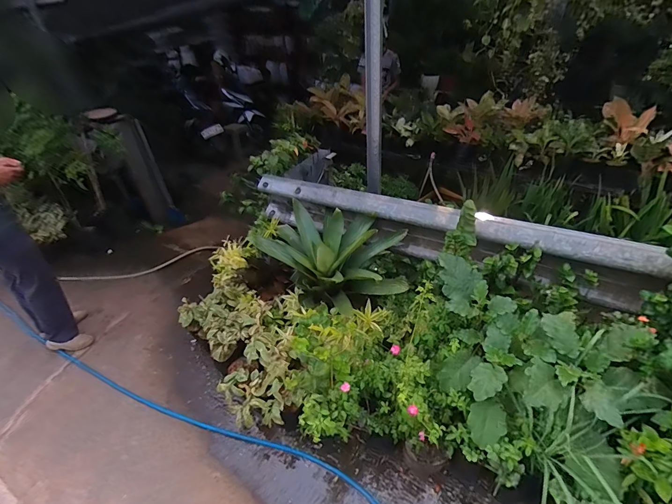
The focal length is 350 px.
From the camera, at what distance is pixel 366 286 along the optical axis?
1614mm

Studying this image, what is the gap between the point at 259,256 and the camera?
200.2 cm

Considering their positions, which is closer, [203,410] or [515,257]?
[515,257]

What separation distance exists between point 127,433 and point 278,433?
67.9 centimetres

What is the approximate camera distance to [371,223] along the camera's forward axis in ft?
5.54

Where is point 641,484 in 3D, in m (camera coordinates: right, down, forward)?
(0.891, 0.678, 1.030)

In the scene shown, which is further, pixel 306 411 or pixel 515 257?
pixel 515 257

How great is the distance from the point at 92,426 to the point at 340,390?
119.7 cm

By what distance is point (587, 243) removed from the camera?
1284 mm

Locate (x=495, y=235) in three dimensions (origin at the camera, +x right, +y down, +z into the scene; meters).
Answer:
(0.630, -0.063, 1.395)

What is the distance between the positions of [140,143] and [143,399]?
1.76 m

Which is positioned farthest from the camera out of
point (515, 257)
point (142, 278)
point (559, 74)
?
point (142, 278)

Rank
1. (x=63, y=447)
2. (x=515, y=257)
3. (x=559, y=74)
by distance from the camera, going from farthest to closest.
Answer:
(x=559, y=74), (x=63, y=447), (x=515, y=257)

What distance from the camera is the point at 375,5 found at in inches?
59.26

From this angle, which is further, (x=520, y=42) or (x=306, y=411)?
(x=520, y=42)

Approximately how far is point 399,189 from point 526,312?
1776mm

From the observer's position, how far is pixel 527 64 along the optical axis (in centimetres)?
189.8

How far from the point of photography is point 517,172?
2.52 metres

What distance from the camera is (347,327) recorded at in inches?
51.42

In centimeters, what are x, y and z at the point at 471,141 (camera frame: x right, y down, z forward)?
(101.4, -82.6, 264.9)

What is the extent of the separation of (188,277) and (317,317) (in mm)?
1337

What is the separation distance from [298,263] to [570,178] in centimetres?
195.0

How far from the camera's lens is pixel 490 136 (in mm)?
2598
